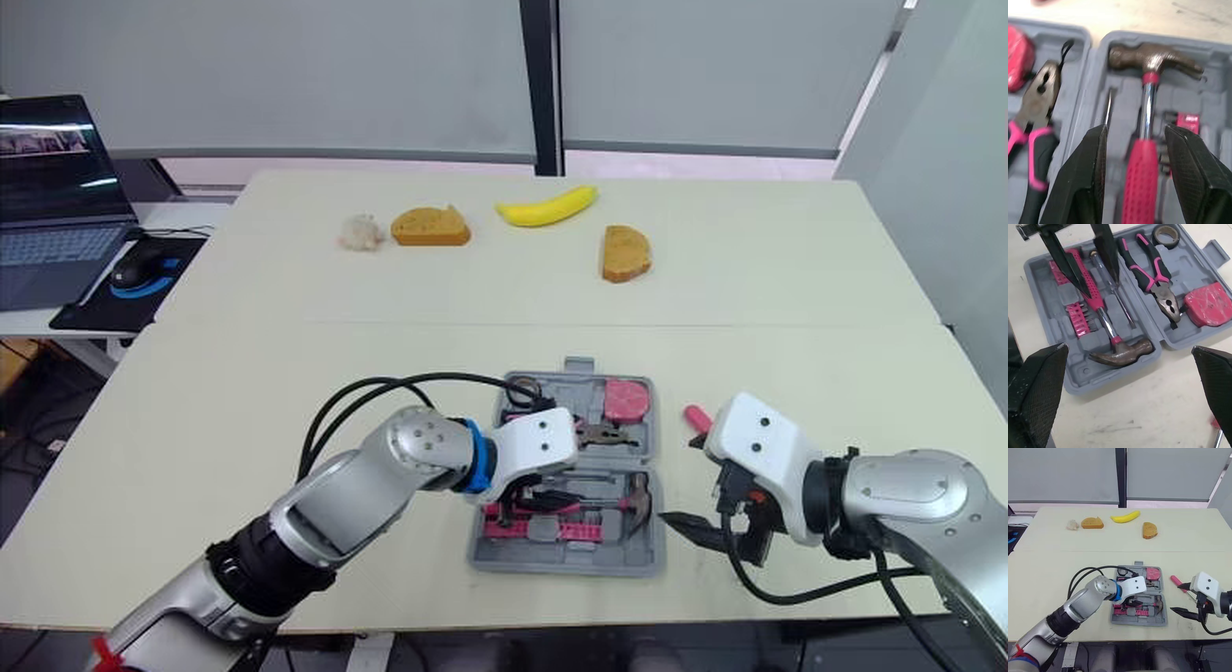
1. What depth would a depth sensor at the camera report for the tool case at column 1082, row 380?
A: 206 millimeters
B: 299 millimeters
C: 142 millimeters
A
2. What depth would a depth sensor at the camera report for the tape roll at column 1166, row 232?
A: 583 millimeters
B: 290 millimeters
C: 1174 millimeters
B
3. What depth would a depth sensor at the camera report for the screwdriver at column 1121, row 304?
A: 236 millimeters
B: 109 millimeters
A
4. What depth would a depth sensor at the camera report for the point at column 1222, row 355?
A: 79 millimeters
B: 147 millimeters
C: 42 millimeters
A
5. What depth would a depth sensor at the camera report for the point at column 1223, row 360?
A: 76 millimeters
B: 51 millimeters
A
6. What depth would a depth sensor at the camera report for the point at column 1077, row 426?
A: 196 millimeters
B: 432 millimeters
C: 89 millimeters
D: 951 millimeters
A
